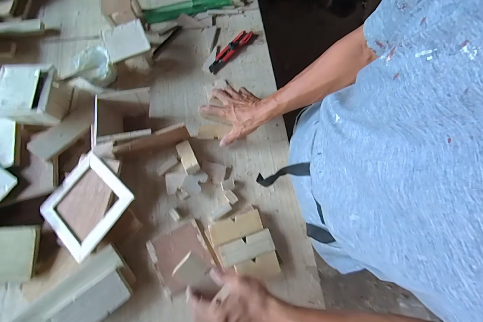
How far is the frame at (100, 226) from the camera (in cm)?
50.2
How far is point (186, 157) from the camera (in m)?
0.56
